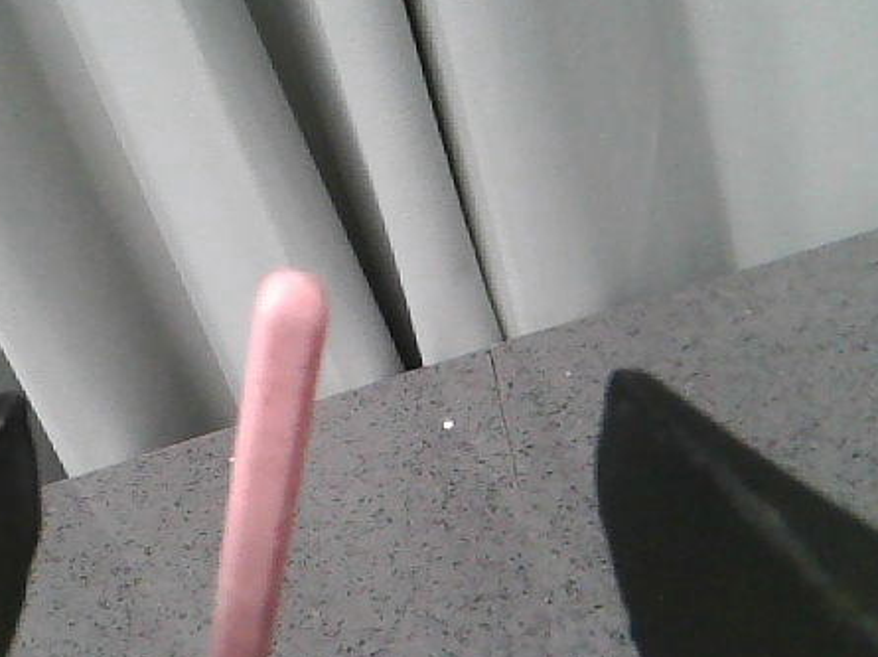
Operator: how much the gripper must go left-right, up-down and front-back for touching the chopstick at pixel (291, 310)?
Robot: 5 mm to the left; 27 mm up; 15 mm back
